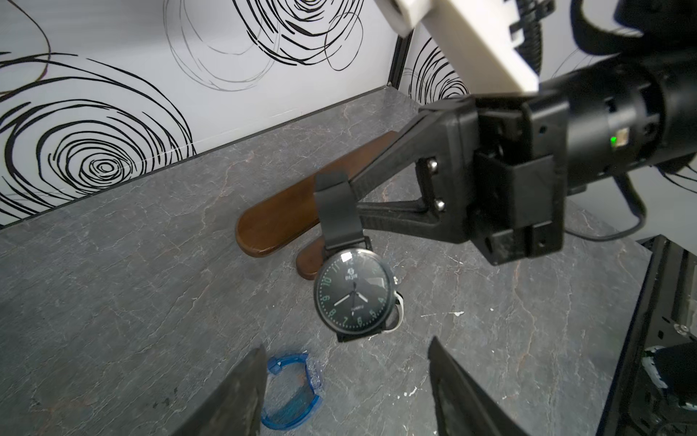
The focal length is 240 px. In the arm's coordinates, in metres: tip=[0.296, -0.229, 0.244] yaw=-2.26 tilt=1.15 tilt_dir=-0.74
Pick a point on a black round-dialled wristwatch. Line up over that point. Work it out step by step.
Black round-dialled wristwatch: pixel (353, 295)
Going straight down, the gripper lands at: (321, 406)
Error right in the picture ≈ 0.003 m
Error up in the picture ≈ 0.025 m
Picture right, in the arm's axes = (cos(yaw), sin(yaw)) = (cos(-2.26), sin(-2.26)) = (-0.636, -0.772)
Picture up, in the arm's axes = (-sin(yaw), cos(yaw)) = (0.772, -0.636)
Move = error right × picture right + error up × picture up = 0.003 × (-0.636, -0.772) + 0.025 × (0.772, -0.636) = (0.017, -0.018) m
Target = tip + move = (0.296, -0.229) + (0.017, -0.018) = (0.313, -0.247) m
Length of the move = √(0.017² + (-0.018)²) = 0.025 m
Lined up before moving (within 0.02 m)? 0.025 ≥ 0.02, so no
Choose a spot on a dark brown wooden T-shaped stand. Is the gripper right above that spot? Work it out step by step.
Dark brown wooden T-shaped stand: pixel (278, 222)
Going straight down, the gripper lands at: (321, 406)
Error right in the picture ≈ -0.056 m
Error up in the picture ≈ 0.126 m
Picture right, in the arm's axes = (cos(yaw), sin(yaw)) = (cos(-2.26), sin(-2.26)) = (-0.636, -0.772)
Picture up, in the arm's axes = (-sin(yaw), cos(yaw)) = (0.772, -0.636)
Move = error right × picture right + error up × picture up = -0.056 × (-0.636, -0.772) + 0.126 × (0.772, -0.636) = (0.133, -0.037) m
Target = tip + move = (0.296, -0.229) + (0.133, -0.037) = (0.429, -0.266) m
Length of the move = √(0.133² + (-0.037)²) = 0.138 m
Lined up (within 0.02 m)? 0.138 ≥ 0.02, so no
